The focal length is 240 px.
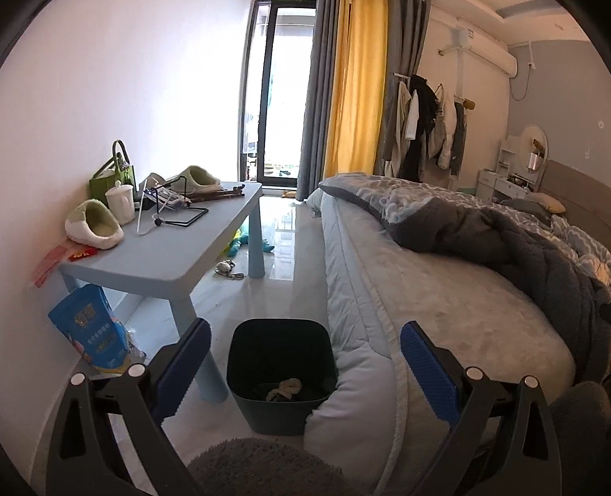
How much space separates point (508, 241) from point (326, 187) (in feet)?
2.562

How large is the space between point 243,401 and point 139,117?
3.549 feet

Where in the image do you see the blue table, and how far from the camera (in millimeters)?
(170, 249), 456 millimeters

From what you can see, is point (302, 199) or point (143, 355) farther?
point (302, 199)

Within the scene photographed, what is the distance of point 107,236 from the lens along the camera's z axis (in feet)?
1.421

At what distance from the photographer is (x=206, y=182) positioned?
0.767 metres

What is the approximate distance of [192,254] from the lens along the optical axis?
0.446 m

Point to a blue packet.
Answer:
[90,325]

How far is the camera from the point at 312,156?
2016mm

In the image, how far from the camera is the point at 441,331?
12.30 inches

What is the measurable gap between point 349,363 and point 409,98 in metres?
2.022

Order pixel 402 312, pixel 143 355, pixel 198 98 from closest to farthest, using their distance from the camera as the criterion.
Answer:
pixel 402 312, pixel 143 355, pixel 198 98

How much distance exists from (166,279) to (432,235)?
59.1 centimetres

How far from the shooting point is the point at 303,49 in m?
1.801

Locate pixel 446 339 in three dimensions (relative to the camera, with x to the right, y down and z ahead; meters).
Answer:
(0.213, 0.137, 0.297)

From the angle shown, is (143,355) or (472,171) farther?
(472,171)

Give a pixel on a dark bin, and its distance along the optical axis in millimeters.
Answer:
(281,375), 650 millimeters

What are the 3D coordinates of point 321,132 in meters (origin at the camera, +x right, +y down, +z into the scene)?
(0.141, -1.006, 1.908)

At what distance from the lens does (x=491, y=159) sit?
1.969 metres

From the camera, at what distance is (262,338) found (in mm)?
560
